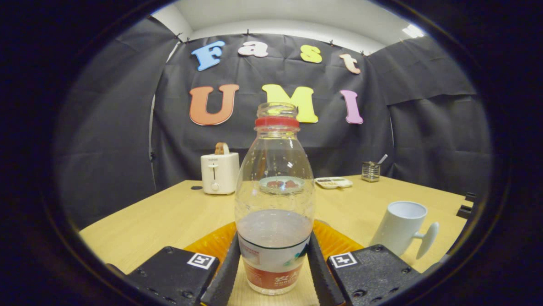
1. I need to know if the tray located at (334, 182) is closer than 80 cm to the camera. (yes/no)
yes
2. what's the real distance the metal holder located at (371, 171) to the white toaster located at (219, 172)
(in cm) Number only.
69.8
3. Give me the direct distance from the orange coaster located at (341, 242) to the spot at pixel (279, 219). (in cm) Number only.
5.6
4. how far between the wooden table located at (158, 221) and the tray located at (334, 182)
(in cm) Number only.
65.7
